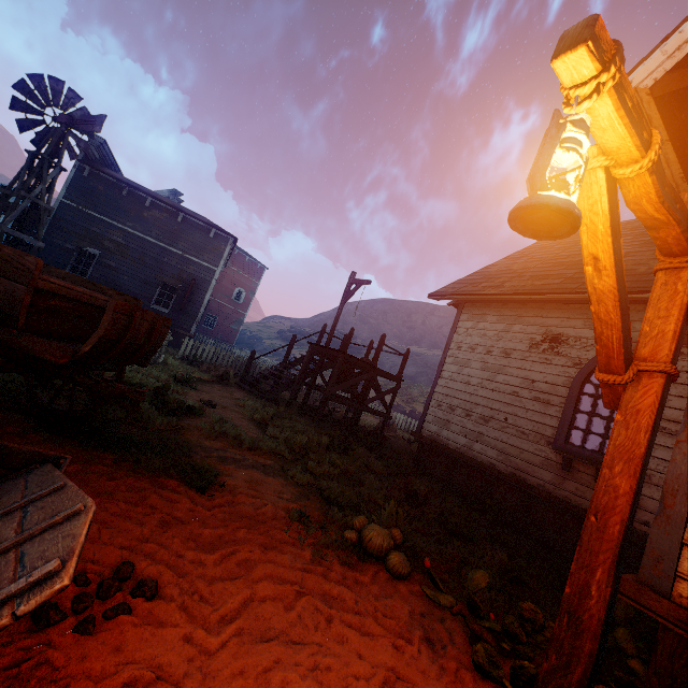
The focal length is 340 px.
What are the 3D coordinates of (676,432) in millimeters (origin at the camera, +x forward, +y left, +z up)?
(5504, -5323, -1419)

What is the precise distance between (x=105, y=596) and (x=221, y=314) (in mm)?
38957

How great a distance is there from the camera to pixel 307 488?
4.82m

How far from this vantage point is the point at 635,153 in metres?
1.48

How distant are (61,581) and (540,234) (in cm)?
200

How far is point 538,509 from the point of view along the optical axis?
674cm

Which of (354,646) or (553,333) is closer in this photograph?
(354,646)

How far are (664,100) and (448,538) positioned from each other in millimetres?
5385

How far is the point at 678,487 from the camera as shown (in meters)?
2.46

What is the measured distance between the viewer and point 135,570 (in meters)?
2.17

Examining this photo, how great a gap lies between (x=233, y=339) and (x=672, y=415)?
1550 inches

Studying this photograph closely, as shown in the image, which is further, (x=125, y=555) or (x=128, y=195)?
(x=128, y=195)

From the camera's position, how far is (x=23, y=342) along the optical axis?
9.02ft

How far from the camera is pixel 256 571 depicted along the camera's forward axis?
261 centimetres

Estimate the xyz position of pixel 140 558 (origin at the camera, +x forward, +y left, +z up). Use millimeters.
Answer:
(2271, 1345, -1416)

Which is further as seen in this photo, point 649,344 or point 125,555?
point 125,555

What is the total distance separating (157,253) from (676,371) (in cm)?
2124

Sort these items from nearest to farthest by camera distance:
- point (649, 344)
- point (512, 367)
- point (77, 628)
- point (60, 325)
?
point (77, 628), point (649, 344), point (60, 325), point (512, 367)

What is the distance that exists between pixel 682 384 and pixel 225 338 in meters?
39.0

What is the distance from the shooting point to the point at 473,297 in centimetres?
909

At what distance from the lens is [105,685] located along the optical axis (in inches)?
57.7

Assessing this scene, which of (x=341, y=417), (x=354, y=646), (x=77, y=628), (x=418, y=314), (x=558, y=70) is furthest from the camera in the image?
(x=418, y=314)

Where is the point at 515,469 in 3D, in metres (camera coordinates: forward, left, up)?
(7.23, -3.60, -2.63)
